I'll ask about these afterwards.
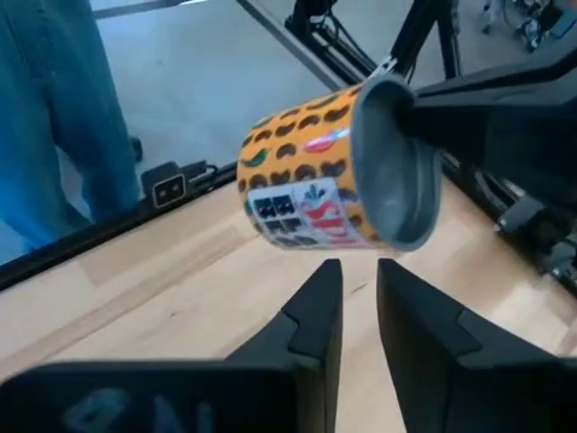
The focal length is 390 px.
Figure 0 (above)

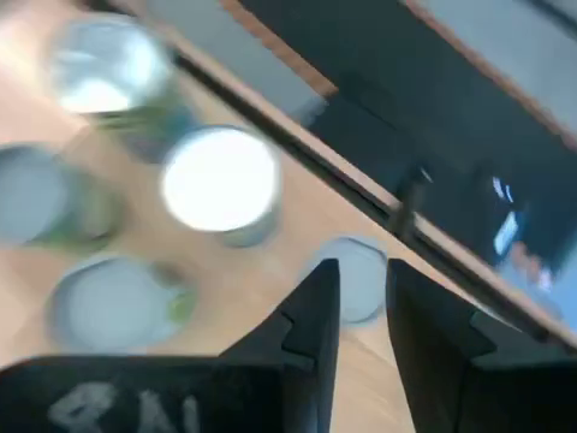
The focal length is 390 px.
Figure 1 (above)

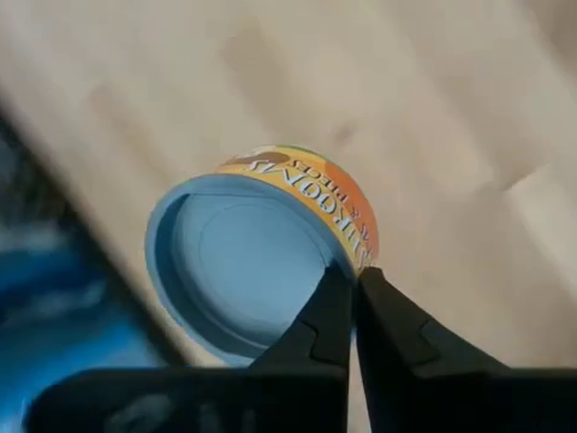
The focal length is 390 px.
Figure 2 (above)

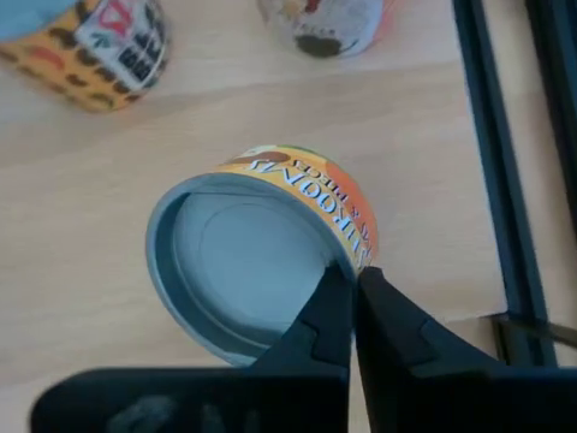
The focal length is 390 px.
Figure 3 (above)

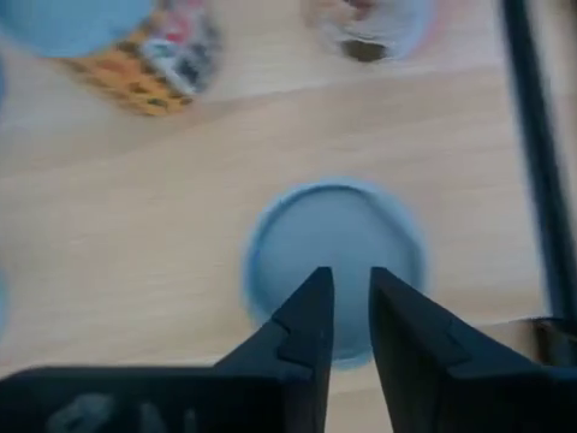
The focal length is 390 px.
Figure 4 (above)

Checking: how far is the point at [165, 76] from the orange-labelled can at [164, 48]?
1.2 centimetres.

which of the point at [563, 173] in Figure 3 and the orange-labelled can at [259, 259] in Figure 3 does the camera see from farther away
The point at [563, 173] in Figure 3.

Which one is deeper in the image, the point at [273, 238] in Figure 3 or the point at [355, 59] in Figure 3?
The point at [355, 59] in Figure 3.

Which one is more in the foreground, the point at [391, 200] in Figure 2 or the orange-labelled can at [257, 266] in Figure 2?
The orange-labelled can at [257, 266] in Figure 2.

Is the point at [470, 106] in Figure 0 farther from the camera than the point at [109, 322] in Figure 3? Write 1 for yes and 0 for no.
0

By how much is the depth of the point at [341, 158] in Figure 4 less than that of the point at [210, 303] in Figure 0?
30.9 centimetres.

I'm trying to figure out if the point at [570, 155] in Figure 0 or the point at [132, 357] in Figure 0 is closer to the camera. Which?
The point at [570, 155] in Figure 0.

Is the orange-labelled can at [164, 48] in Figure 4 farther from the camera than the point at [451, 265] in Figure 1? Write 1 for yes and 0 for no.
0

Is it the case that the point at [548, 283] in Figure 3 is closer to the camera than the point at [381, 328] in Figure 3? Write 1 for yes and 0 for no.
0

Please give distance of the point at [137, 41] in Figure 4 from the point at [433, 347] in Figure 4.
12.7 centimetres.

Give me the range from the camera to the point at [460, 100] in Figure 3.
15.9 centimetres.

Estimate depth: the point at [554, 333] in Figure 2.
32.8 centimetres.

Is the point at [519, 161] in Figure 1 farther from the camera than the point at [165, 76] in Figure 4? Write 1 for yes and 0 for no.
1

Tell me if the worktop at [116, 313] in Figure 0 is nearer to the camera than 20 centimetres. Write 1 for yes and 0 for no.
0

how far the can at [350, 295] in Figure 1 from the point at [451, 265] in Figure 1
12.8 centimetres.

